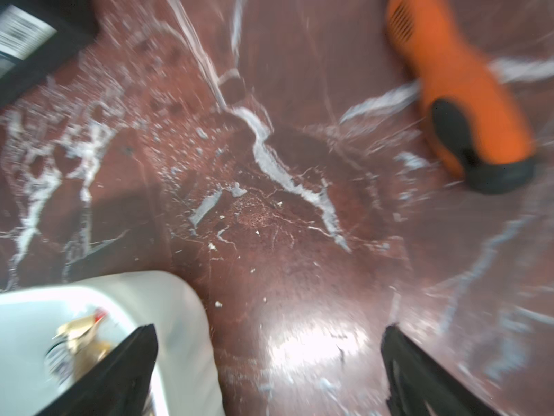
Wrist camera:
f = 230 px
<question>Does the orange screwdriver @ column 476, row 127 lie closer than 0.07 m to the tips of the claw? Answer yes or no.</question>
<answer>no</answer>
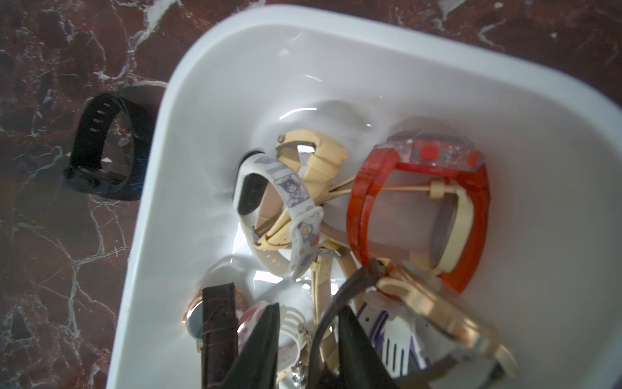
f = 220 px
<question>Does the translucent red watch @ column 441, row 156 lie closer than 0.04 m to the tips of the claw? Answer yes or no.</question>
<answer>no</answer>
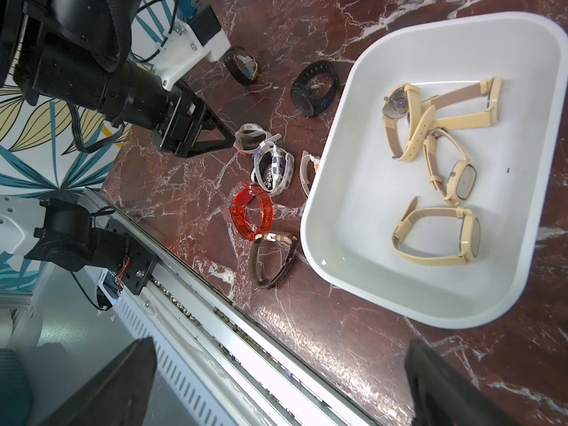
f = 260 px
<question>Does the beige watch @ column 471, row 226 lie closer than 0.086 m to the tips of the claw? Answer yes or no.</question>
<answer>no</answer>
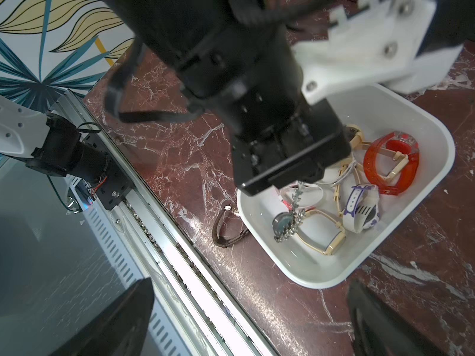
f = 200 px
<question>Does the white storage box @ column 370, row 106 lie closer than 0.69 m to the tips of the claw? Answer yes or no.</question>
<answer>yes</answer>
